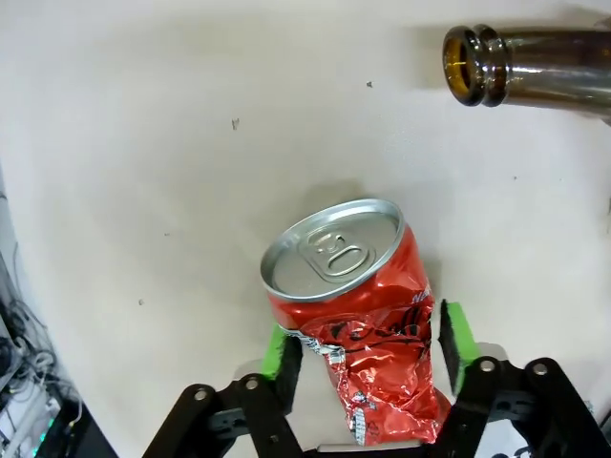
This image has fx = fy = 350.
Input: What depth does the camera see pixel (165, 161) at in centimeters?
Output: Approximately 12.9 cm.
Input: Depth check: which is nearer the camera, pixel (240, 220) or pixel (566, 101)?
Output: The nearer one is pixel (566, 101).
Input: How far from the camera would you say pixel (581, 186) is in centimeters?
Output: 13.2 cm.
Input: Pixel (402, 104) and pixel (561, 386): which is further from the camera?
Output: Pixel (402, 104), I'd say.
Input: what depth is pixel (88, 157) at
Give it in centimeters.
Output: Approximately 12.7 cm.
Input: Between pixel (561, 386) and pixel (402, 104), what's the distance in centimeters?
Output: About 11.1 cm.
